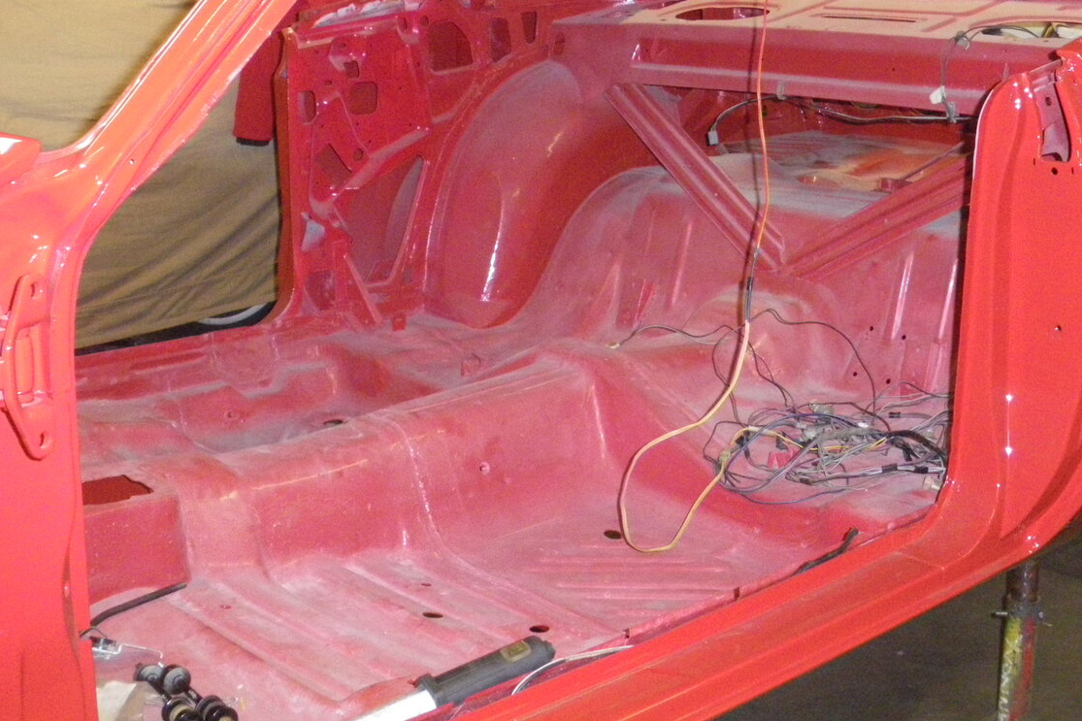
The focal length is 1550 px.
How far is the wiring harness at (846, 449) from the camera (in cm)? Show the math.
Edge pixels: (716, 461), (947, 438)
Physical span: about 31.6 cm
Span in the image = sqrt((947 - 716)^2 + (461 - 438)^2) = 232 px
Depth = focal length * physical span / span in the image = 1550 * 31.6 / 232 = 211.1 cm
